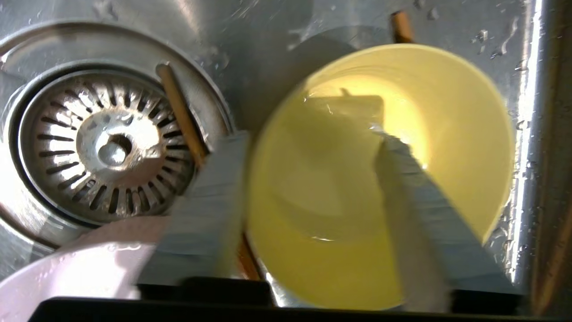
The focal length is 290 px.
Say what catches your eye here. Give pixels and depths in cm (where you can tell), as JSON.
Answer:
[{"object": "bowl", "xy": [339, 250], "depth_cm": 15.7}, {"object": "drain strainer", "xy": [107, 147]}]

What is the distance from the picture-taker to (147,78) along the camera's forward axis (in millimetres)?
124

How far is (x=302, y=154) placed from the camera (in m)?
0.148

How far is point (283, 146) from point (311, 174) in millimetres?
22

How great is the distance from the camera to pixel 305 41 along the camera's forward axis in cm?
13.2

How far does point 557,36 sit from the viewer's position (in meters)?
0.148

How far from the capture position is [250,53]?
129mm

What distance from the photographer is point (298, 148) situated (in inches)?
5.78

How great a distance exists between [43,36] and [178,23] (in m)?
0.051

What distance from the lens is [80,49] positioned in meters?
0.116

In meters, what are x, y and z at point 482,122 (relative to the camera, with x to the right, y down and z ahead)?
(0.082, -0.016, 0.119)

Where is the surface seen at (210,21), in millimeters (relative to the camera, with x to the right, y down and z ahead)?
(-32, -59, 121)

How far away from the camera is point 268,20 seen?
126 millimetres

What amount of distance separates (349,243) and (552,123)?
0.135m

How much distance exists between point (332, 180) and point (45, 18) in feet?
0.463
